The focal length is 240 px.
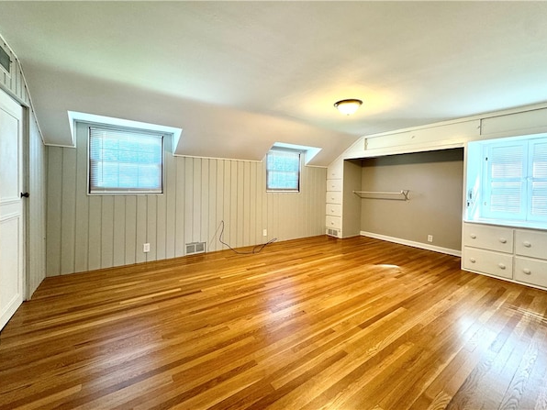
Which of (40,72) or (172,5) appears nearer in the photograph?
(172,5)

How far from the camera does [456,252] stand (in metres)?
4.24

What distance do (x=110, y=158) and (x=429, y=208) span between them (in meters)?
5.70

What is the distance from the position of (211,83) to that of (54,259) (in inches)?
122

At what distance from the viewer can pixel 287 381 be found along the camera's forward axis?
1.49 meters

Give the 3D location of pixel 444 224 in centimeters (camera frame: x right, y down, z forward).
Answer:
(327, 37, 442)

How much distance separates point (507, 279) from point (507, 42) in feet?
9.74

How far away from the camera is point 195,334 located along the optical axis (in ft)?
6.49

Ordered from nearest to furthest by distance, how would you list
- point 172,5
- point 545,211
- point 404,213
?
point 172,5 → point 545,211 → point 404,213

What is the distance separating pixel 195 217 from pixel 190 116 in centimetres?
176

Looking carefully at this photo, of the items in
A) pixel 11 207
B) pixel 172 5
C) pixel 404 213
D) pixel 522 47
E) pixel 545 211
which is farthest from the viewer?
pixel 404 213

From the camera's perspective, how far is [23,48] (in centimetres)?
196

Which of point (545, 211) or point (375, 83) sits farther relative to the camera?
point (545, 211)

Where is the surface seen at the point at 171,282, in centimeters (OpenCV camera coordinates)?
(-130, 98, 306)

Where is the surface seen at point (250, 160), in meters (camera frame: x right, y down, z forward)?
(-0.47, -0.89, 4.83)

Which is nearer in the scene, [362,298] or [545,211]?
[362,298]

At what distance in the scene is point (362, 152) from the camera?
5019 millimetres

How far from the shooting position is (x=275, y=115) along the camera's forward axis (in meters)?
3.57

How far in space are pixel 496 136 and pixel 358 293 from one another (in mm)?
2895

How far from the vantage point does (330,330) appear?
202 cm

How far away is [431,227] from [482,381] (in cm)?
369

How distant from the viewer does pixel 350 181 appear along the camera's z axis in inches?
227

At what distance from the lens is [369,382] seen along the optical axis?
147 centimetres
